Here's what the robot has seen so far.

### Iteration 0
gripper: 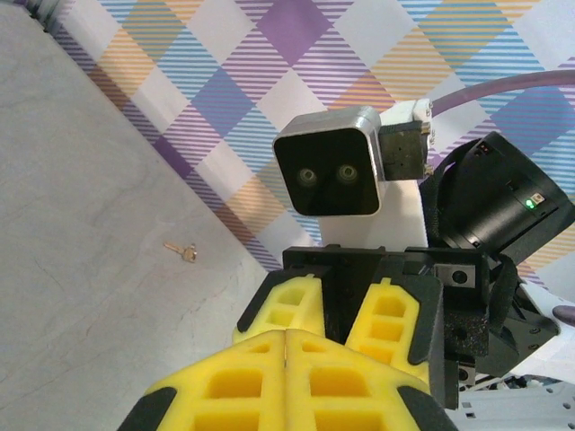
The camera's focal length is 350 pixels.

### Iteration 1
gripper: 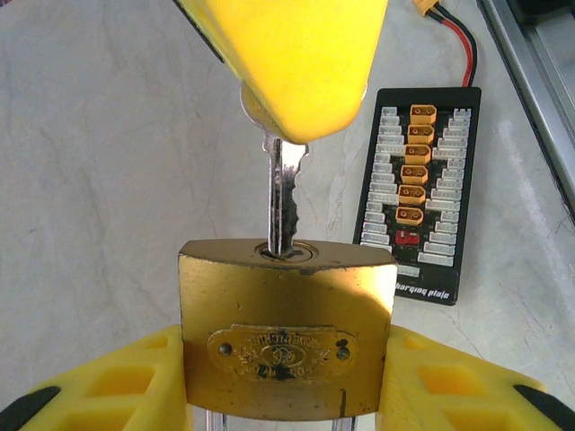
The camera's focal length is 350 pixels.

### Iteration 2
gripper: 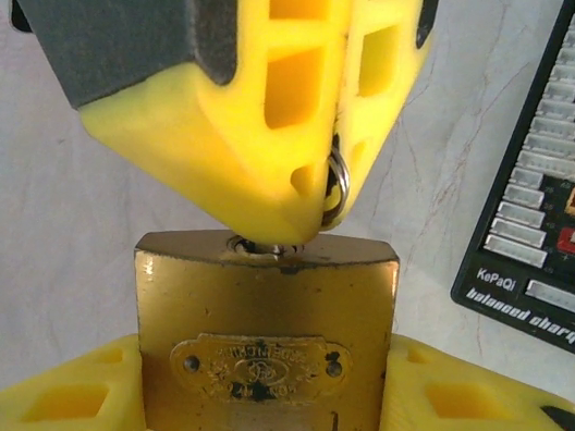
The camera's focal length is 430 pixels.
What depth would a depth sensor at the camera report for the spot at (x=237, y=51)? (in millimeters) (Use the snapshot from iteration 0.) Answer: ~587 mm.
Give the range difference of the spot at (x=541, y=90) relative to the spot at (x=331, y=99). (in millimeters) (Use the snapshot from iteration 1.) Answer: ~163 mm.
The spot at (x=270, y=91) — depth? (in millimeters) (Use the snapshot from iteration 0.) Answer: ~596 mm.
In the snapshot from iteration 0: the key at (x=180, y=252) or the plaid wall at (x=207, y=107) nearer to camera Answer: The key.
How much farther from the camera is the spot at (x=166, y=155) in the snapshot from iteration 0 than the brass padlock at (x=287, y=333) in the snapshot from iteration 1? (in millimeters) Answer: 614 mm.
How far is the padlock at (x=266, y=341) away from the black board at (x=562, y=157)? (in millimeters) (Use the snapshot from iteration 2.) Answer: ~145 mm.
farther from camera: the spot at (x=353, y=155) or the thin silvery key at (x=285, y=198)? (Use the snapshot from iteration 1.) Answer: The spot at (x=353, y=155).
